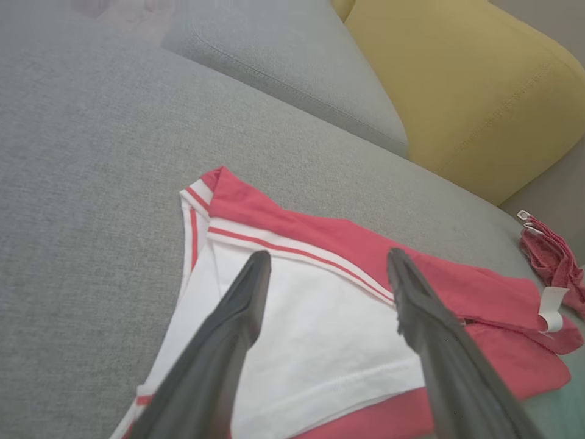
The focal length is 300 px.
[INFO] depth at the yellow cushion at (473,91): 0.653 metres
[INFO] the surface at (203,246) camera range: 0.198 metres
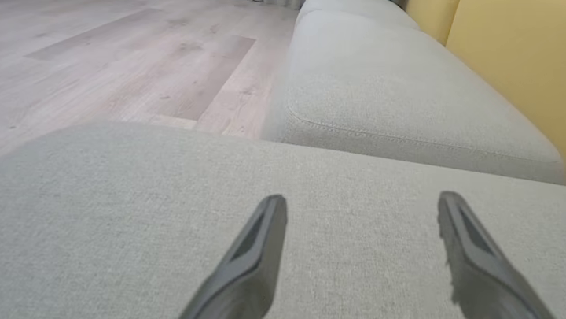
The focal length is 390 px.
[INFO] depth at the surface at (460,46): 1.376 metres
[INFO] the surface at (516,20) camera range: 0.990 metres
